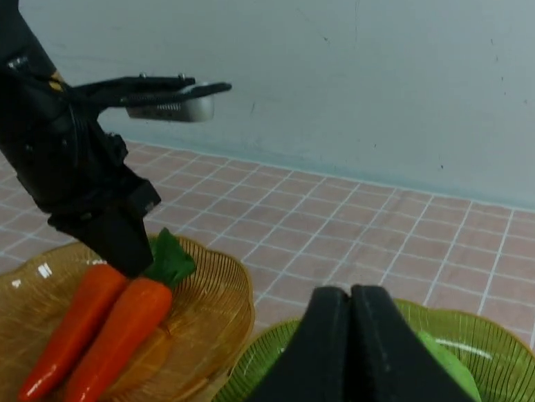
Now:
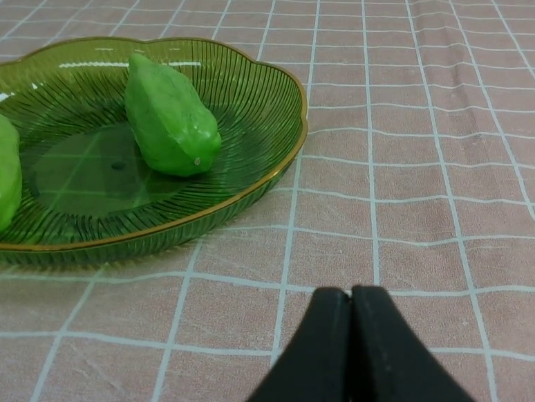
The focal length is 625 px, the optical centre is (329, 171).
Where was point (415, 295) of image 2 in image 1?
out of view
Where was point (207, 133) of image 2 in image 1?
out of view
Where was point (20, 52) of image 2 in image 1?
[311, 276]
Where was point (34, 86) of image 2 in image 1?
hidden
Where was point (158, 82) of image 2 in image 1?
hidden
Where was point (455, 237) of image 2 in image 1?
out of view
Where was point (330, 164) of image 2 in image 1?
out of view
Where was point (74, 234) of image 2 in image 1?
out of view
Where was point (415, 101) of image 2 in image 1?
out of view
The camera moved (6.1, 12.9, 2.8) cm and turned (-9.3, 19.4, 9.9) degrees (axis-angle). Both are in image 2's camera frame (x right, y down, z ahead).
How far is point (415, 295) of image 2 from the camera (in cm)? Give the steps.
In image 1: out of view, so can't triangulate
Depth by eye ≈ 32.8 cm
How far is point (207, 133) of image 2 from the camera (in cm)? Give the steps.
In image 1: out of view, so can't triangulate
Depth by eye ≈ 39.0 cm
